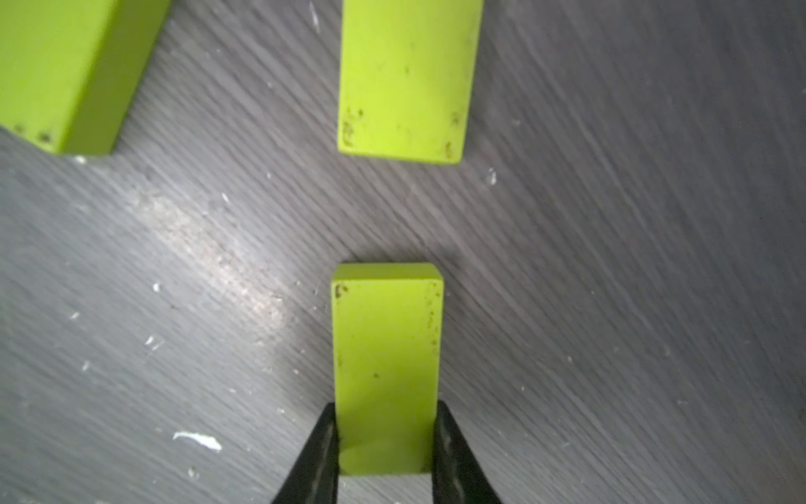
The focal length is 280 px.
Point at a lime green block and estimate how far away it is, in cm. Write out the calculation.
Pixel: (387, 298)
Edge pixels: (334, 370), (438, 368)
Span in pixels = sqrt((438 - 334)**2 + (370 - 368)**2) = 104 px
Actual span ~ 2.8 cm
Depth = focal length * actual span / span in pixels = 280 * 2.8 / 104 = 7.5 cm
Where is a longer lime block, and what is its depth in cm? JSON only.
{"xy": [74, 46], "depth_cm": 5.6}
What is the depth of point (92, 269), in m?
0.08
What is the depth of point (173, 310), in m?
0.09
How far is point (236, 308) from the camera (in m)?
0.09
